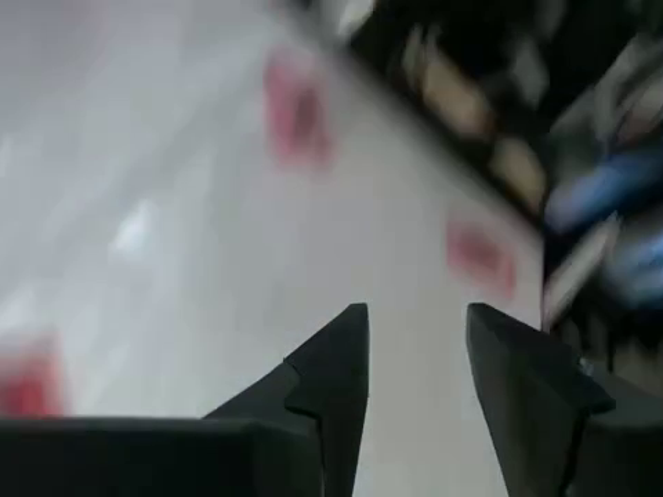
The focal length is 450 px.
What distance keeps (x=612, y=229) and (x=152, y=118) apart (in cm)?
53.0

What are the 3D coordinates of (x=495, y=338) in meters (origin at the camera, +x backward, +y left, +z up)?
(-0.083, -0.032, -0.017)

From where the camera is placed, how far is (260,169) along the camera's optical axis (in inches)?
14.47

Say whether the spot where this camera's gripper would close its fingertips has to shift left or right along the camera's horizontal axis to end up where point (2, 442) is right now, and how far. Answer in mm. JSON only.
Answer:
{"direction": "left", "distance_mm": 47}

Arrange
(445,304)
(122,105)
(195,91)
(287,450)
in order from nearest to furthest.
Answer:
(287,450)
(122,105)
(195,91)
(445,304)

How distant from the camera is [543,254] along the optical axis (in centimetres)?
57.6

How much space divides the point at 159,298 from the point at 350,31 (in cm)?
38.2

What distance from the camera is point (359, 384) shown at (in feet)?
0.289

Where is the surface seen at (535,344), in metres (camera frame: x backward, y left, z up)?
(-0.078, -0.037, -0.018)

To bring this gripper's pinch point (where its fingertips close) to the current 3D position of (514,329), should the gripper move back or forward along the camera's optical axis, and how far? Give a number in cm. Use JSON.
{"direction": "back", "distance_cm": 2.2}

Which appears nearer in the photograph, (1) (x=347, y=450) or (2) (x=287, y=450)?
(2) (x=287, y=450)

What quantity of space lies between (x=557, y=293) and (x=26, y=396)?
0.534 m

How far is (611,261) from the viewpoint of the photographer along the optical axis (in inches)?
23.44

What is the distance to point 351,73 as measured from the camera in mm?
491

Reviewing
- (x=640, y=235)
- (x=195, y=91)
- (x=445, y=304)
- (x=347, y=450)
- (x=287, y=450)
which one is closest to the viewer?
(x=287, y=450)

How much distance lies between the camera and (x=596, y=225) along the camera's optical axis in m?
0.551

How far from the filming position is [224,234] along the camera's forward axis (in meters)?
0.326

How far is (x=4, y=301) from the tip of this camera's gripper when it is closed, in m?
0.228

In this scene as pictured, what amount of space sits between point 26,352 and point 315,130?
0.927 feet

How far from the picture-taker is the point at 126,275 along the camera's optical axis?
0.278m

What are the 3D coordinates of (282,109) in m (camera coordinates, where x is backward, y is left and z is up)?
(-0.409, 0.043, 0.125)

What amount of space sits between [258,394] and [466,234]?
457mm

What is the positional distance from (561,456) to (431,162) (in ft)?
1.564

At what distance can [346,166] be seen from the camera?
42.5 centimetres

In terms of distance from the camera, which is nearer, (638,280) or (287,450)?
(287,450)

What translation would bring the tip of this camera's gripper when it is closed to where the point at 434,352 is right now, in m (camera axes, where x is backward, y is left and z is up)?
(-0.284, -0.071, -0.073)

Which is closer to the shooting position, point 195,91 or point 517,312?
point 195,91
